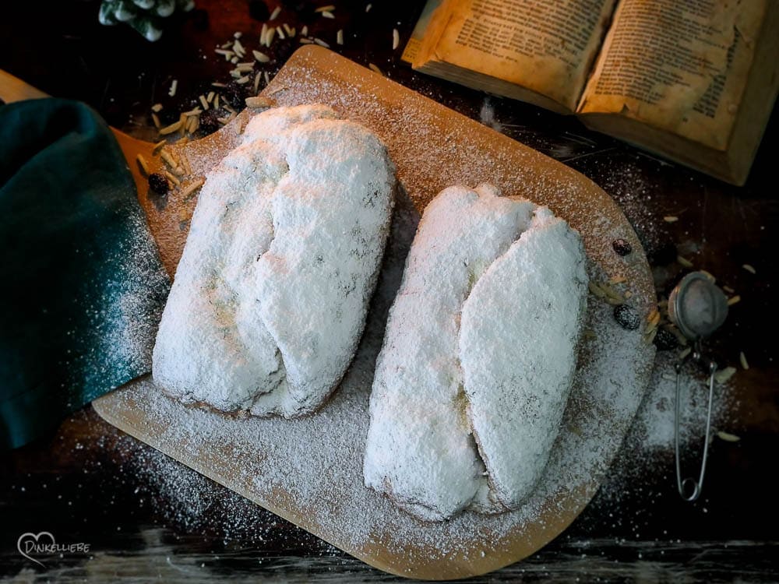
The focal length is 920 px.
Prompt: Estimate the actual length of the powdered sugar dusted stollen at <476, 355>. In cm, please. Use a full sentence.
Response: The actual length of the powdered sugar dusted stollen at <476, 355> is close to 22.5 cm.

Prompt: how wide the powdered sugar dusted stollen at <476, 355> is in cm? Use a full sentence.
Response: In reality, the powdered sugar dusted stollen at <476, 355> is 13.0 cm wide.

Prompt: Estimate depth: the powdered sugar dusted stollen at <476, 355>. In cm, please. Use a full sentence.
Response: The range from the camera to the powdered sugar dusted stollen at <476, 355> is 61.7 cm.

